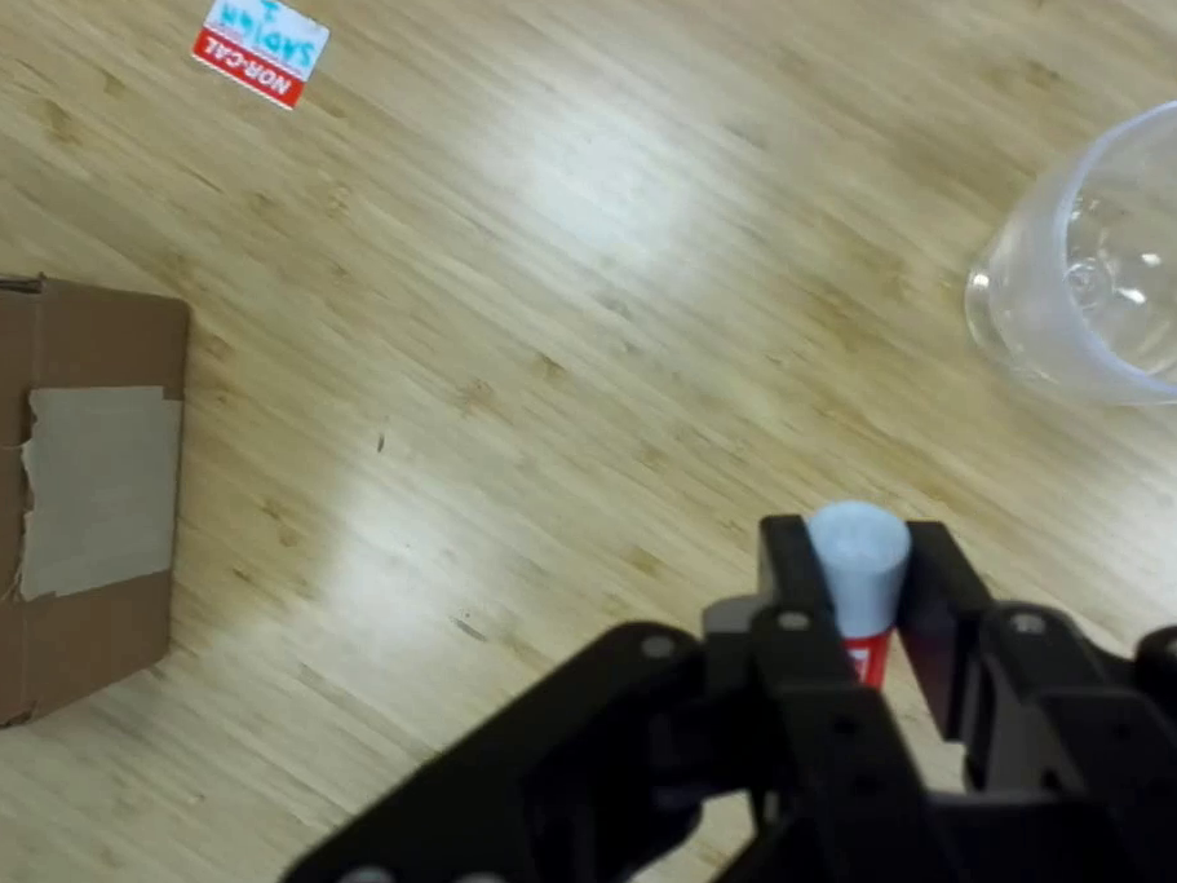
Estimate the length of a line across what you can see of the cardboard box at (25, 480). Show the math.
Physical size ≈ 15.2 cm
Edges: (25, 279), (25, 720)
Size in the image = 720 - 279 = 441 px
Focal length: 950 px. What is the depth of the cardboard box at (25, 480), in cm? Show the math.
Depth = focal length × physical size / size in the image = 950 × 15.2 / 441 = 32.7 cm
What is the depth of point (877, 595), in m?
0.153
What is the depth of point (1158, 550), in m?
0.389
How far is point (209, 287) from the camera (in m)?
0.411
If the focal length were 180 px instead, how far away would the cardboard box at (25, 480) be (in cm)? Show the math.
Depth = focal length × physical size / size in the image = 180 × 15.2 / 441 = 6.2 cm
